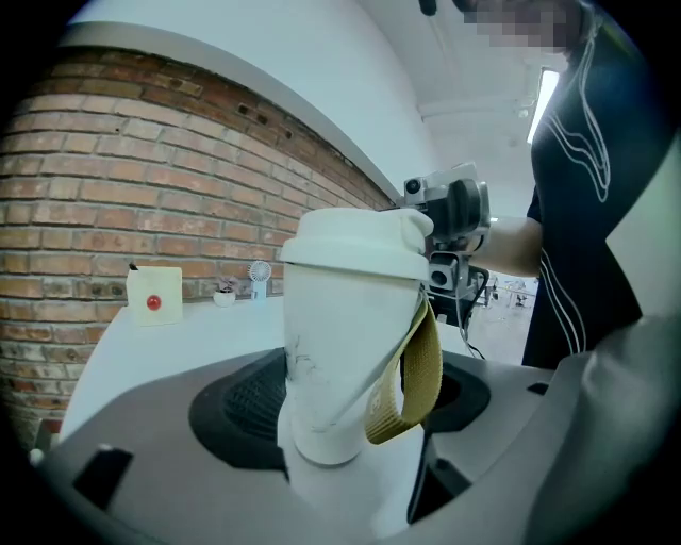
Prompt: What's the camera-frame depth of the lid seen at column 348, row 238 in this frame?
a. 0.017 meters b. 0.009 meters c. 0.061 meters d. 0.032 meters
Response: c. 0.061 meters

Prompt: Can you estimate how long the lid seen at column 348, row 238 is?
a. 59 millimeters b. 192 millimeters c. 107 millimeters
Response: a. 59 millimeters

